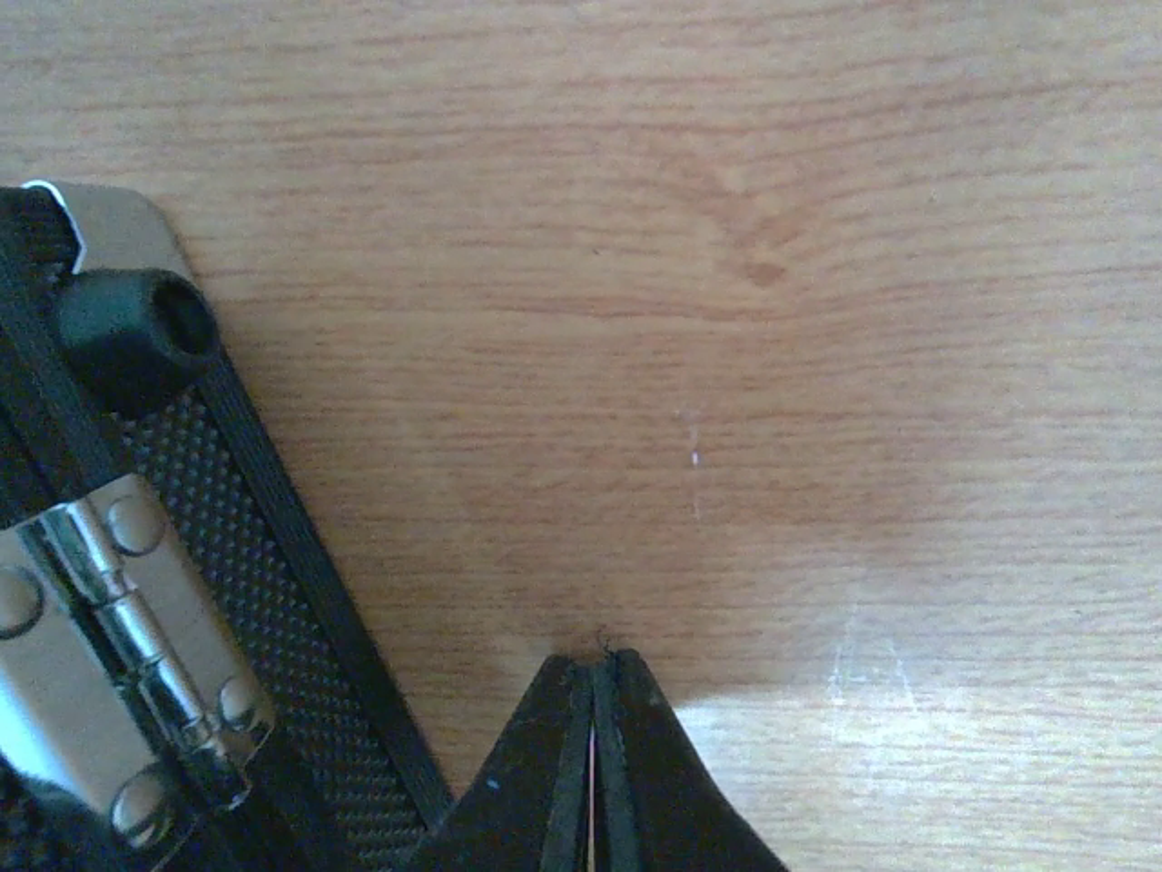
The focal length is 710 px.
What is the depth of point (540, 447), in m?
0.088
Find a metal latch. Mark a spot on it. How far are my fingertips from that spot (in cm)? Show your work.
Where the fingertips would meet: pixel (589, 687), depth ~ 9.5 cm
Metal latch: pixel (135, 718), depth ~ 6.2 cm
Ahead = object depth - fingertip depth = 6.2 - 9.5 = -3.3 cm
Right of the fingertips ~ -4.1 cm
Down from the fingertips ~ -0.9 cm
Straight-line distance = sqrt(ahead**2 + right**2 + down**2) = sqrt((-3.3)**2 + (-4.1)**2 + (-0.9)**2) = 5.3 cm
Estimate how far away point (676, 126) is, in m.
0.075
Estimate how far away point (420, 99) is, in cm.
7.8
